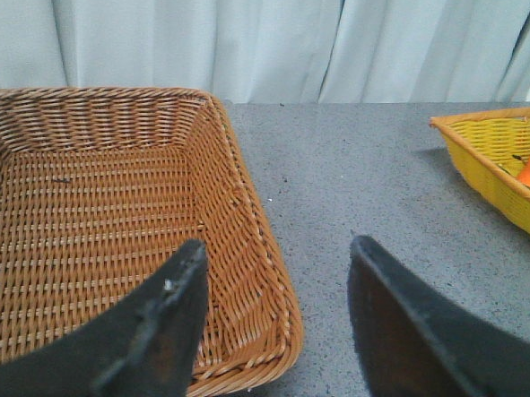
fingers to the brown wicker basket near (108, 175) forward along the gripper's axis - 306 mm
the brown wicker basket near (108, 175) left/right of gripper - Left
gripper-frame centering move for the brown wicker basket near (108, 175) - 160 mm to the left; 90 mm down
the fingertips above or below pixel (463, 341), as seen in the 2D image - Above
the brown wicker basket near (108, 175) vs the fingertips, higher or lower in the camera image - Higher
